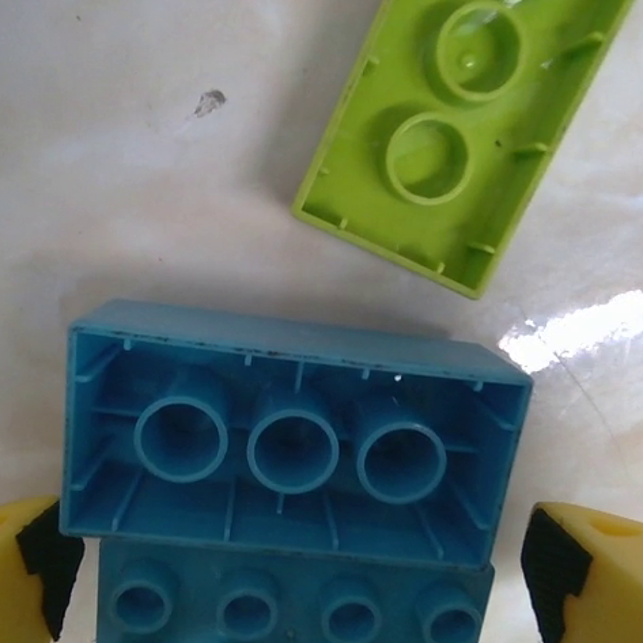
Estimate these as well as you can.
Prompt: Which way, left or right in the camera view, would the lime green brick @ (461, 136) need to slide to close the horizontal gap with the blue brick @ (291, 435)?
Response: Left.

Prompt: Which way, rightward or leftward in the camera's view, must the blue brick @ (291, 435) be slid to knock into the lime green brick @ (461, 136)?
Response: Rightward.

